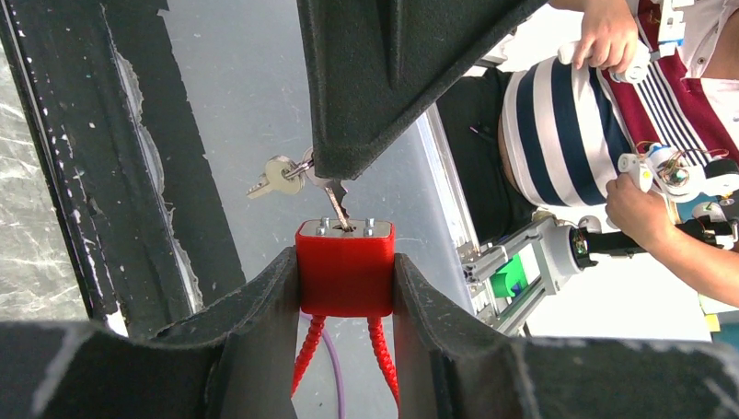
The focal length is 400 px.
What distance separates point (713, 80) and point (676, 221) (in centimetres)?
27.3

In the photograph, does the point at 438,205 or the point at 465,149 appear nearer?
the point at 438,205

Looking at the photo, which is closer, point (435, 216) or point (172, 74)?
point (172, 74)

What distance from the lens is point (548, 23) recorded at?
3.037 ft

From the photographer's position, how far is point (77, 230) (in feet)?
0.969

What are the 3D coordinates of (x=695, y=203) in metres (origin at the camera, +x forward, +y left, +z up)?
(0.772, -0.637, 0.011)

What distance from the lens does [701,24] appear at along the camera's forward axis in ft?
2.506

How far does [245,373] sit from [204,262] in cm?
31.1

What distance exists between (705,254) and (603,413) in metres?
0.911

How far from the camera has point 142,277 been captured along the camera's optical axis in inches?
12.58

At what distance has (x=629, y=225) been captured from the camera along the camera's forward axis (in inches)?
30.36

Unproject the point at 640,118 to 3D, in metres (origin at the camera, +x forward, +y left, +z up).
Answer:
(0.806, -0.552, 0.185)

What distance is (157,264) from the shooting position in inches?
12.98

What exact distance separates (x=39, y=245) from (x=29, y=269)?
0.057 ft

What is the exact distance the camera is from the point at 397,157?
1.990ft

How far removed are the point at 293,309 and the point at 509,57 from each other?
3.309 feet

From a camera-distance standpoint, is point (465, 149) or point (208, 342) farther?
point (465, 149)

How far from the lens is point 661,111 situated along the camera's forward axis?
79.1 cm

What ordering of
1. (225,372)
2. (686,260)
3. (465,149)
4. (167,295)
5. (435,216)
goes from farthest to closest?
(465,149)
(686,260)
(435,216)
(167,295)
(225,372)

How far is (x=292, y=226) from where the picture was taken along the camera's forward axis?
436 mm

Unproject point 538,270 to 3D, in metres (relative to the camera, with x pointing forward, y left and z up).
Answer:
(0.854, -0.365, -0.131)

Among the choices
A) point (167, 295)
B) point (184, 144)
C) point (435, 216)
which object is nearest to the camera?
point (167, 295)

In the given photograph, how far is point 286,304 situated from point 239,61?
0.395 meters
